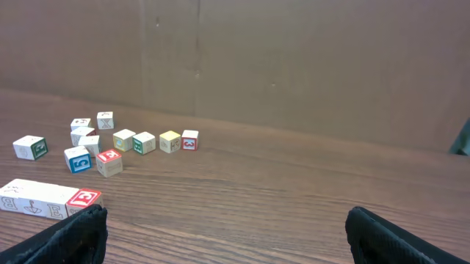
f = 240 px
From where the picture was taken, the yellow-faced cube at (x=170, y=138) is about 45.8 cm away.
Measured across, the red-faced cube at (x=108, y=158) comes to 4.1 cm.
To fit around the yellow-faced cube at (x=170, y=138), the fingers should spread 4.0 cm.
